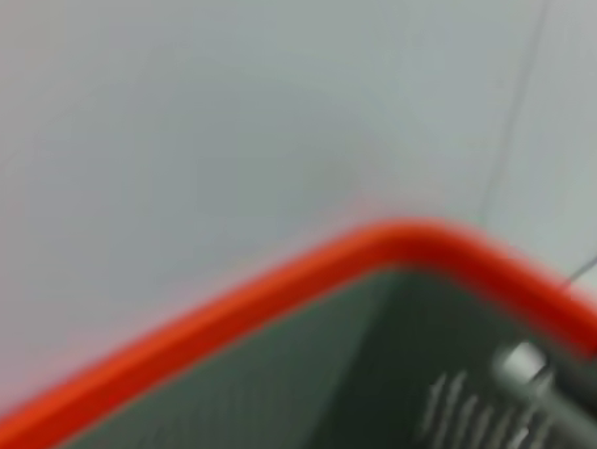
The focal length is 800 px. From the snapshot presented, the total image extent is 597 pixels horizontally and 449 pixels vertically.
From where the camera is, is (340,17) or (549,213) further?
(549,213)

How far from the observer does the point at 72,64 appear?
0.860 feet

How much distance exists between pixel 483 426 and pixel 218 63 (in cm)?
25.5

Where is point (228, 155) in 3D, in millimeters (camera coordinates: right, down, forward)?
(-29, -29, 335)

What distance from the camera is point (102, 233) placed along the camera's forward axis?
1.018 ft

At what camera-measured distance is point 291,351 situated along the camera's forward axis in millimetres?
425

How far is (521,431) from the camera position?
42.7cm

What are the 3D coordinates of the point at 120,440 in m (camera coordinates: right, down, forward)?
(-0.081, 0.098, 0.364)

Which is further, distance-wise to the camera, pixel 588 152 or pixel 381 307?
pixel 588 152

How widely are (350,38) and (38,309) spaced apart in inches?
6.79

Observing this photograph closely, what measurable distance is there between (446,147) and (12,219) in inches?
10.04

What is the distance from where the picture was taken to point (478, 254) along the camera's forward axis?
1.434 ft

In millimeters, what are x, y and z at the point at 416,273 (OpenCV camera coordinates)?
(64, 27, 439)

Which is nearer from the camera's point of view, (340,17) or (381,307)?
(340,17)

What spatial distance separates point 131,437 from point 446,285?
17.6 centimetres

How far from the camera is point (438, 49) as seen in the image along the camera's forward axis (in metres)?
0.40

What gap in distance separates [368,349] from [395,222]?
0.242 feet

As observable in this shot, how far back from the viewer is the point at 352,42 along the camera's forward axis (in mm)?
350

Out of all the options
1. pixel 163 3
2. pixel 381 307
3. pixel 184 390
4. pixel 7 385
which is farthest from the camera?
pixel 381 307

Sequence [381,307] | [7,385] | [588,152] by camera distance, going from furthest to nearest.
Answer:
[588,152] > [381,307] > [7,385]

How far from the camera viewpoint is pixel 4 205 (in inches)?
10.78

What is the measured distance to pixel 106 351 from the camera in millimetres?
346

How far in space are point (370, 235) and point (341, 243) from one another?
0.74 inches
